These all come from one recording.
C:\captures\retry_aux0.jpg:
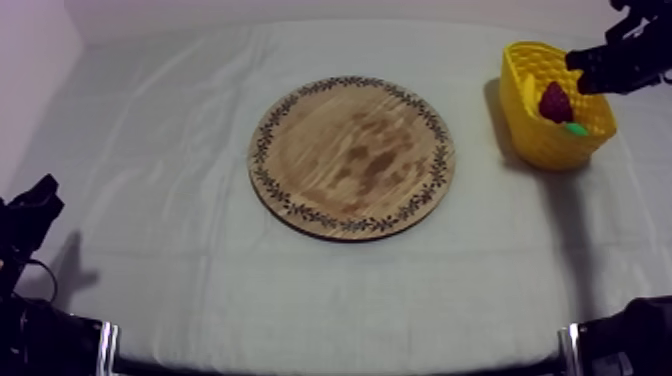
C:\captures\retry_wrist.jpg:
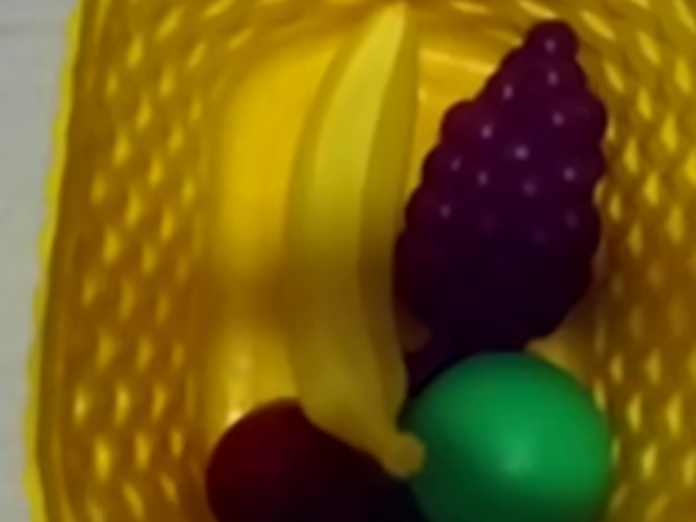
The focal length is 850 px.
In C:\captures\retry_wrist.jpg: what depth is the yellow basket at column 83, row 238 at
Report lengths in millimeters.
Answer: about 217 millimeters
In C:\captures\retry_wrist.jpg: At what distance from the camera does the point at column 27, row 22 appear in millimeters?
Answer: about 331 millimeters
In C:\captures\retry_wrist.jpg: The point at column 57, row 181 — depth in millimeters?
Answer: about 197 millimeters
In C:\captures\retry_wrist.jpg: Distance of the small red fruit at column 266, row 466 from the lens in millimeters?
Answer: about 256 millimeters
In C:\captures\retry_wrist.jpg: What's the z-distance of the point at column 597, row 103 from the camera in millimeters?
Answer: about 267 millimeters
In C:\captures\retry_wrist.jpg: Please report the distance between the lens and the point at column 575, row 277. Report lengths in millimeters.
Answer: about 260 millimeters
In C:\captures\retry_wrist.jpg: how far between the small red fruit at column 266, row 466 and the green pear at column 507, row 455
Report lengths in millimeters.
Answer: about 75 millimeters
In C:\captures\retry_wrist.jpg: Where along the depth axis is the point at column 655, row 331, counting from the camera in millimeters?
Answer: about 248 millimeters
